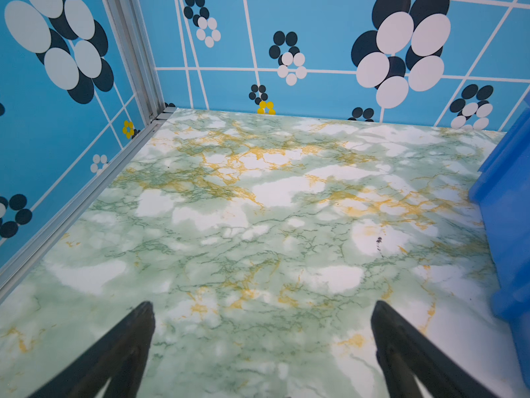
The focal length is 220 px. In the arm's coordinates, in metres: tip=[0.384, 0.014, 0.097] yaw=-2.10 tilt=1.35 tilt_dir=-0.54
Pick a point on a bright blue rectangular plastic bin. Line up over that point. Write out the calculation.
Bright blue rectangular plastic bin: pixel (518, 191)
Going straight down, the gripper lands at: (256, 376)
Gap right in the picture ≈ 0.242 m
Gap up in the picture ≈ 0.111 m
Picture right, in the arm's axes = (cos(yaw), sin(yaw)) = (cos(-2.10), sin(-2.10)) = (-0.505, -0.863)
Picture up, in the arm's axes = (-sin(yaw), cos(yaw)) = (0.863, -0.505)
Move = gap right × picture right + gap up × picture up = 0.242 × (-0.505, -0.863) + 0.111 × (0.863, -0.505) = (-0.026, -0.265) m
Goal = tip + move = (0.384, 0.014) + (-0.026, -0.265) = (0.358, -0.251) m
Distance to move = √((-0.026)² + (-0.265)²) = 0.266 m
Lined up before the move (within 0.02 m)? 0.266 ≥ 0.02, so no
